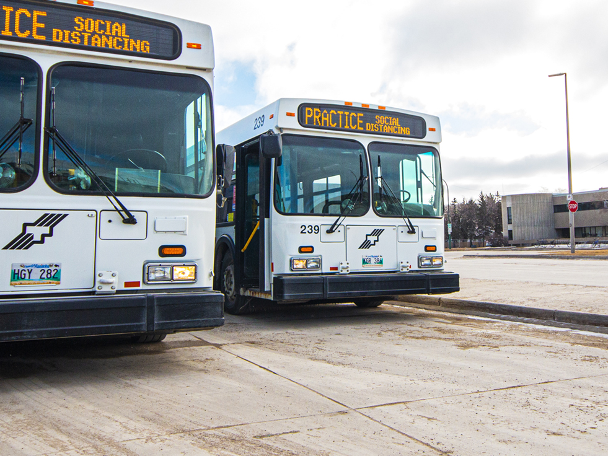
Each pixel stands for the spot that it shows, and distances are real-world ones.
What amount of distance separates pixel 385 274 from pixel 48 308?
506cm

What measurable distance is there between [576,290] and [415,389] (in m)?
8.18

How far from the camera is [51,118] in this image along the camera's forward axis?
5266 mm

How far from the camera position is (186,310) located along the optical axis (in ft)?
17.7

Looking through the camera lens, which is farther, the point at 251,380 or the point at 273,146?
the point at 273,146

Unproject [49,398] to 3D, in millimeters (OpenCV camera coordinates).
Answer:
(-1979, 1327, 4896)

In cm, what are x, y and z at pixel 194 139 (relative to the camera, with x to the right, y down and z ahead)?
(-103, -85, 582)

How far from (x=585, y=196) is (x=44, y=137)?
8091cm

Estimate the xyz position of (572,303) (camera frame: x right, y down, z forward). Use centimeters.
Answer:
(423, 119, 951)

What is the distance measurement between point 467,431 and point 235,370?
2.57m

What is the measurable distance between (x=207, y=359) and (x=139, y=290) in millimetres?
1416

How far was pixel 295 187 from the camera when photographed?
8644 mm

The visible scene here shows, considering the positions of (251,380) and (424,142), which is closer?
(251,380)

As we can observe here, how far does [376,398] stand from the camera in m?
4.72

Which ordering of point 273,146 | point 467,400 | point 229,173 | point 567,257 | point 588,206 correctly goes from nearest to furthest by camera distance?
point 467,400, point 229,173, point 273,146, point 567,257, point 588,206

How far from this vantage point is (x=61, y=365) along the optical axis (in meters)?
6.17

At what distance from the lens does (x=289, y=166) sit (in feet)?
28.5

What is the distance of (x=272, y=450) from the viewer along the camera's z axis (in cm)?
361

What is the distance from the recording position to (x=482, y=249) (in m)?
65.6

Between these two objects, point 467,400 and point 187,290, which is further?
point 187,290

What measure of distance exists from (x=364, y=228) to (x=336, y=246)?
0.51 meters

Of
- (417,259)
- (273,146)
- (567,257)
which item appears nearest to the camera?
(273,146)

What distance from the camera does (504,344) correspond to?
701 cm
